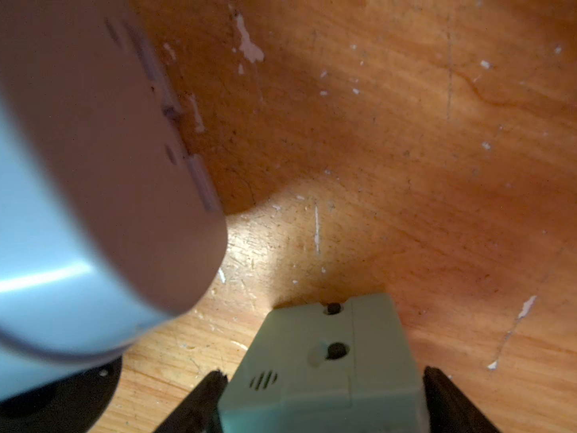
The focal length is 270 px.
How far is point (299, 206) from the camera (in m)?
0.120
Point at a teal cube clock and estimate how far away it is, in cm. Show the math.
Location: (322, 410)
Endpoints: (219, 413), (422, 381)
Apparent size = √((422 − 219)² + (413 − 381)²) = 206 px
Actual size ≈ 5.7 cm
Distance from the camera = focal length × actual size / apparent size = 270 × 5.7 / 206 = 7.5 cm
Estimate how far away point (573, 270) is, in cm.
12.2
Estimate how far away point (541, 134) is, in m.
0.107
